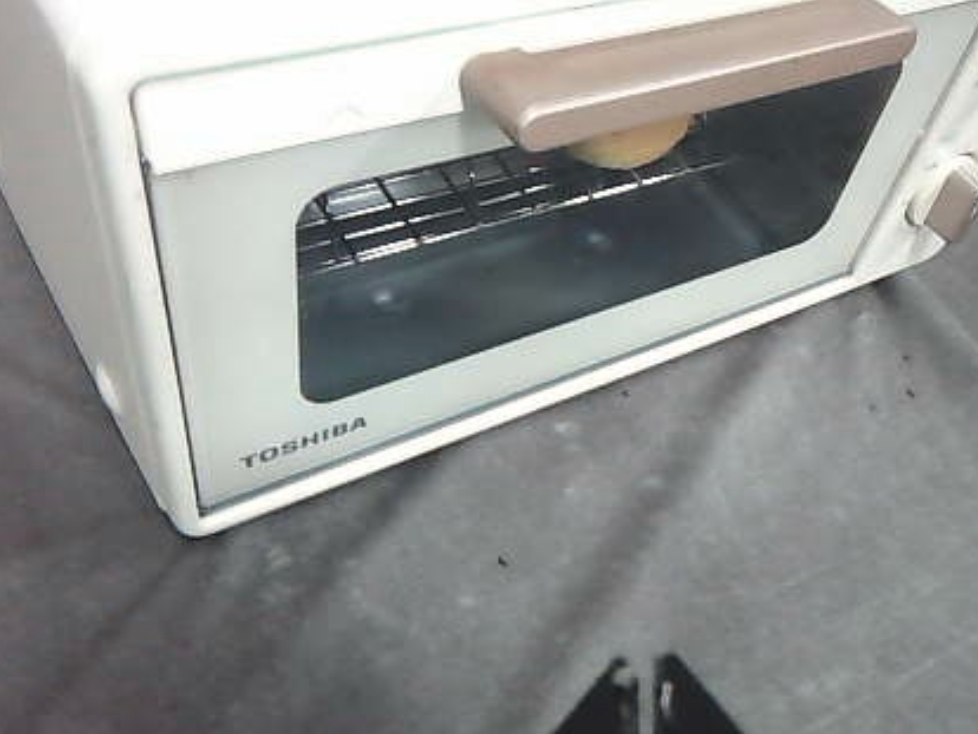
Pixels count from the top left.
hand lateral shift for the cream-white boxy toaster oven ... 68 mm to the left
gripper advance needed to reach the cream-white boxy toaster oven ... 166 mm
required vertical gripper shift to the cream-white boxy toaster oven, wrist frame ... 41 mm up
